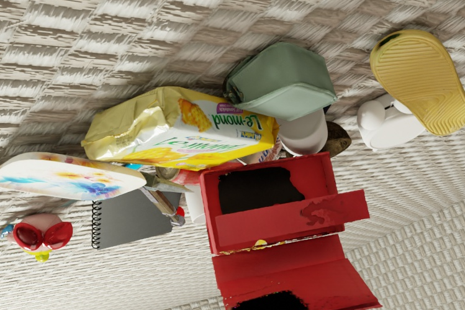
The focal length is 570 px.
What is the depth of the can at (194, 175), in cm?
94.9
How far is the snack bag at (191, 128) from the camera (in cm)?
76.4
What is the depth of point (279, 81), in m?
0.710
